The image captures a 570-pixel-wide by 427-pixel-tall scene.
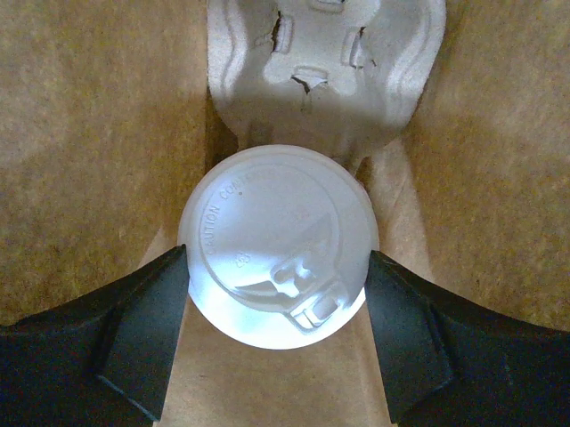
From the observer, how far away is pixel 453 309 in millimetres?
83

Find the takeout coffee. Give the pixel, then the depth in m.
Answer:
[278,245], 0.134 m

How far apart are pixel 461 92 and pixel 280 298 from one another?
0.378 ft

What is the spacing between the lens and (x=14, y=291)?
8.7cm

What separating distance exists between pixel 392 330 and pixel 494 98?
0.091m

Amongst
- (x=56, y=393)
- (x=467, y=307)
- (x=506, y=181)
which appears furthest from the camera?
(x=506, y=181)

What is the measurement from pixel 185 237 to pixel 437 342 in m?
0.096

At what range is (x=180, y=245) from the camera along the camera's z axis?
0.141 meters

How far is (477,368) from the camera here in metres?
0.063

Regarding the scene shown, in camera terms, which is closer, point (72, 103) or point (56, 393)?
point (56, 393)

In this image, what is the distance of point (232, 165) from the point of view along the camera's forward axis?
0.134 meters

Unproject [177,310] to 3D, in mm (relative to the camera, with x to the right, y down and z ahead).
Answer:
(-39, 36, 129)

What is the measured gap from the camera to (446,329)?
75 millimetres

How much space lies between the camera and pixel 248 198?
134mm

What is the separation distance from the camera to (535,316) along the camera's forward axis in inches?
3.92

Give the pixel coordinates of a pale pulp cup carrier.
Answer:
(325, 62)

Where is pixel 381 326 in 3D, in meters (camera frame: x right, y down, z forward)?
(0.034, 0.040, 0.122)

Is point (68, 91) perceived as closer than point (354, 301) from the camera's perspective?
Yes
